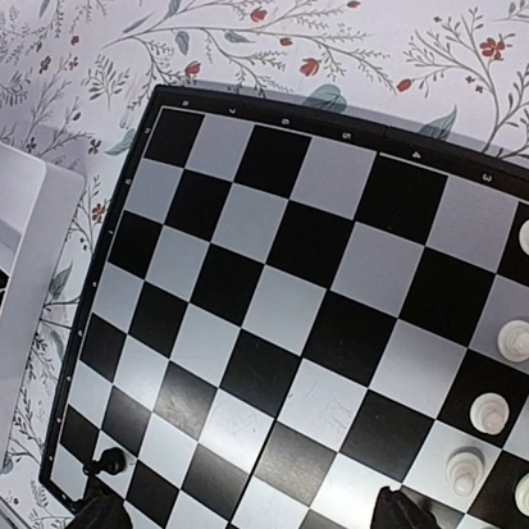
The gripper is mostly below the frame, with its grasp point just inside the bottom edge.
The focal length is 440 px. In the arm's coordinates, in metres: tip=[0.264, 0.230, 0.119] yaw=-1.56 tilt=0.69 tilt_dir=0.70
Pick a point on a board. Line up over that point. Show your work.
Board: at (278, 323)
Spot straight below the gripper: (348, 430)
Gap right in the picture ≈ -0.031 m
Gap up in the picture ≈ 0.047 m
Picture right, in the arm's axes = (cos(yaw), sin(yaw)) = (cos(-1.56), sin(-1.56)) = (0.011, -1.000)
Picture up, in the arm's axes = (-sin(yaw), cos(yaw)) = (1.000, 0.011)
Move = gap right × picture right + gap up × picture up = -0.031 × (0.011, -1.000) + 0.047 × (1.000, 0.011) = (0.047, 0.032) m
Target = tip + move = (0.264, 0.230) + (0.047, 0.032) = (0.311, 0.262) m
Length of the move = √(0.047² + 0.032²) = 0.057 m
Lined up to begin with (within 0.02 m)? 0.057 ≥ 0.02, so no
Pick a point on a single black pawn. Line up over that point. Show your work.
Single black pawn: at (103, 465)
Spot straight below the gripper: (348, 430)
Gap right in the picture ≈ -0.134 m
Gap up in the picture ≈ -0.032 m
Picture right, in the arm's axes = (cos(yaw), sin(yaw)) = (cos(-1.56), sin(-1.56)) = (0.011, -1.000)
Picture up, in the arm's axes = (-sin(yaw), cos(yaw)) = (1.000, 0.011)
Move = gap right × picture right + gap up × picture up = -0.134 × (0.011, -1.000) + (-0.032) × (1.000, 0.011) = (-0.033, 0.134) m
Target = tip + move = (0.264, 0.230) + (-0.033, 0.134) = (0.231, 0.364) m
Length of the move = √((-0.033)² + 0.134²) = 0.138 m
Lined up to begin with (within 0.02 m)? 0.138 ≥ 0.02, so no
